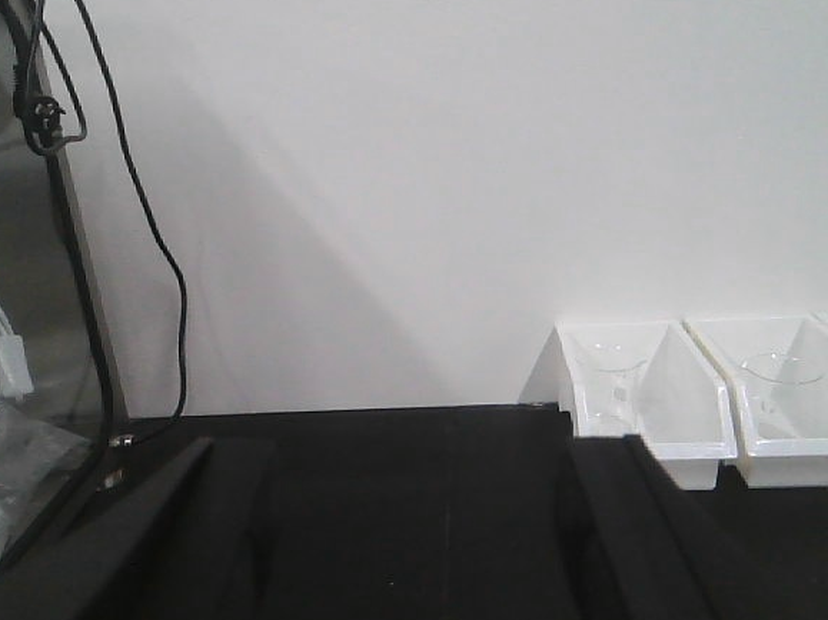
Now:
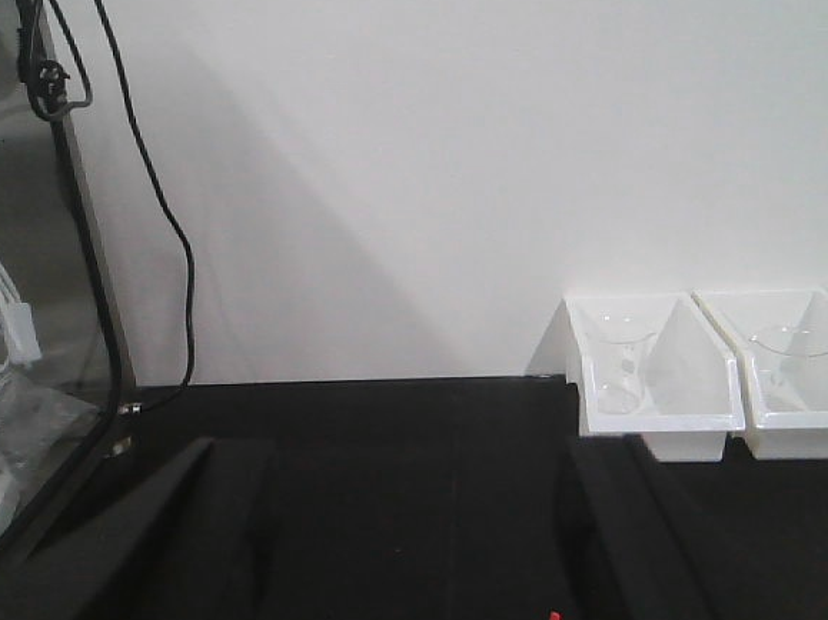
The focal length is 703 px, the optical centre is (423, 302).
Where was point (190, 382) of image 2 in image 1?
[183, 413]
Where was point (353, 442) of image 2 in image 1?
[346, 472]
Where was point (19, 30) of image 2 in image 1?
[15, 67]
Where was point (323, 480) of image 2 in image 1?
[316, 512]
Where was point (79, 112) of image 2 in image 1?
[74, 145]
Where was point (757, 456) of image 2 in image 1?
[749, 484]
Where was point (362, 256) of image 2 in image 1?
[355, 285]
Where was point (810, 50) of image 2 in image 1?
[792, 83]
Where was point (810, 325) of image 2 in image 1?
[799, 351]
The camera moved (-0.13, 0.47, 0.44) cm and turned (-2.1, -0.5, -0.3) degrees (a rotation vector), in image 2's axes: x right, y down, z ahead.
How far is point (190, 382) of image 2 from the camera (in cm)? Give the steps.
Match in image 1: (183, 413)
Lens distortion: small
Without the rotation = (183, 413) rotated by (2.1, 0.5, 0.3) degrees = (191, 385)
Shift in y = 385 - 382 = 3 px, too small to triangulate
Depth ~ 99.8 cm
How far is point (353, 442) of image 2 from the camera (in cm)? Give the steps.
Match in image 1: (346, 472)
Lens distortion: small
Without the rotation = (346, 472) rotated by (2.1, 0.5, 0.3) degrees = (352, 444)
Shift in y = 444 - 442 = 2 px, too small to triangulate
Depth ~ 83.1 cm
